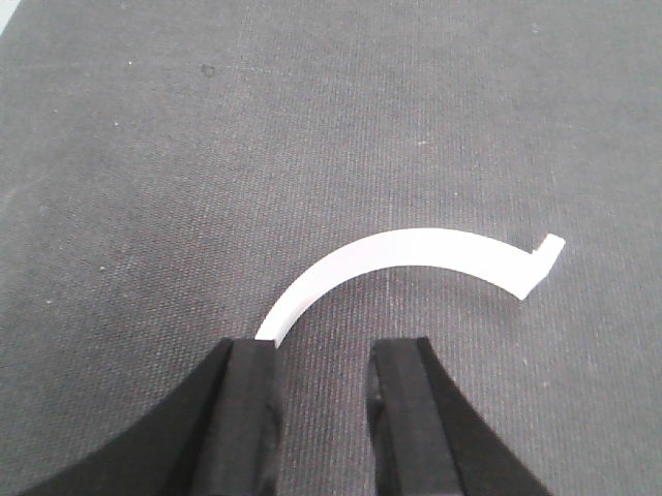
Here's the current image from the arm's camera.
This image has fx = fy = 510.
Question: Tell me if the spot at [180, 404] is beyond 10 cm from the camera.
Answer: No

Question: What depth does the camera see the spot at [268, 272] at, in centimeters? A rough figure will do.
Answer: Around 24 cm

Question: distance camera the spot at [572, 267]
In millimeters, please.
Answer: Around 253 mm

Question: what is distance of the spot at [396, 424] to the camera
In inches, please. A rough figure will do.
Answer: Around 3 in

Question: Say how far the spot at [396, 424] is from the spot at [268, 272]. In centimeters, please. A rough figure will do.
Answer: Around 17 cm

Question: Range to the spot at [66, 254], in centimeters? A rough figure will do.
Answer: Around 25 cm

